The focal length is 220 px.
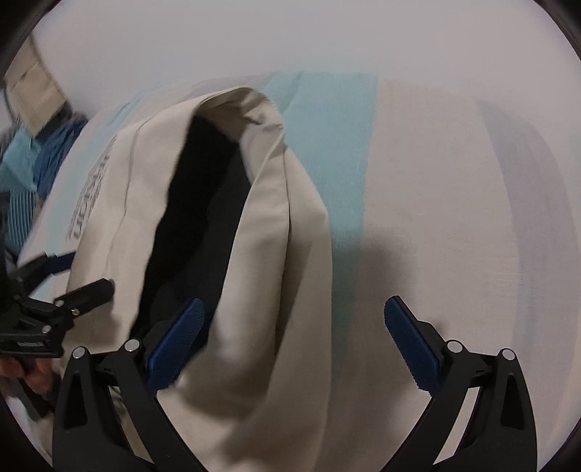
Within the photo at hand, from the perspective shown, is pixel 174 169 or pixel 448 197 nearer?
pixel 174 169

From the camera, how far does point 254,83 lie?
251 mm

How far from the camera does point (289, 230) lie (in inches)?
4.48

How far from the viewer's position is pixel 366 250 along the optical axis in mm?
149

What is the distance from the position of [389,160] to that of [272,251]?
135 millimetres

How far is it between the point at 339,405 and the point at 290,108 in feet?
0.896

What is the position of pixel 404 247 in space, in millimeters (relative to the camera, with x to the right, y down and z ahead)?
(76, 6, 145)

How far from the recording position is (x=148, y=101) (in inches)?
11.63

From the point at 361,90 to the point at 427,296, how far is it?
239mm

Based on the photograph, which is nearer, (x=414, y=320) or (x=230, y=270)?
(x=414, y=320)

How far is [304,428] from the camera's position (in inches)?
3.66

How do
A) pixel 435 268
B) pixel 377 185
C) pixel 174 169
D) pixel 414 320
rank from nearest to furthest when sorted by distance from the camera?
pixel 414 320 → pixel 174 169 → pixel 435 268 → pixel 377 185

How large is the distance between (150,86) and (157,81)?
0.072 ft

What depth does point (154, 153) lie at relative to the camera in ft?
0.356

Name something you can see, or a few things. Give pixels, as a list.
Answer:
- white wall (291, 36)

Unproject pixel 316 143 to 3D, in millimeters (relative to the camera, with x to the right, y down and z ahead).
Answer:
(19, -89, 194)

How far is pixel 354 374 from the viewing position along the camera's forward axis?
11.5cm

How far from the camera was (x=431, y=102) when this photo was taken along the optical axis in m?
0.198
